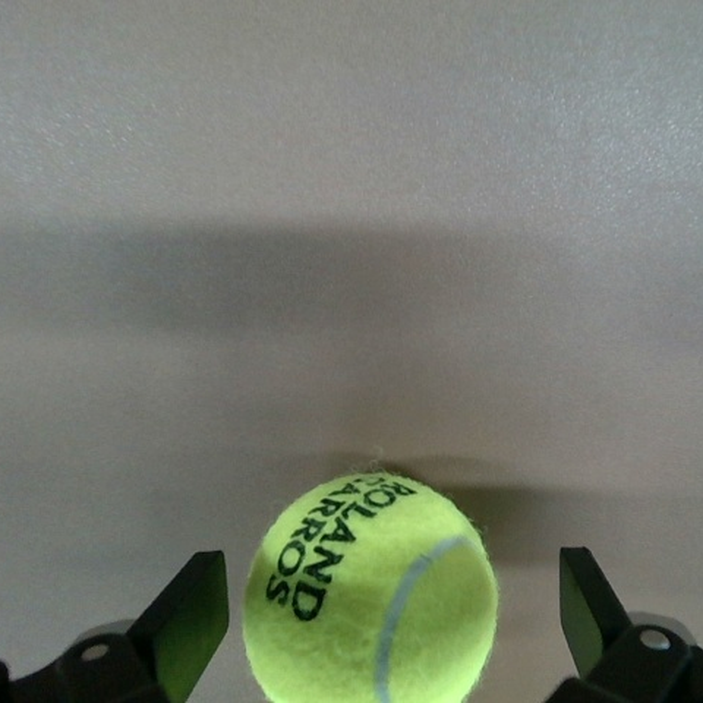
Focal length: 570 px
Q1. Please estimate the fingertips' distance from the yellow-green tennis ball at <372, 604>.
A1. 49 mm.

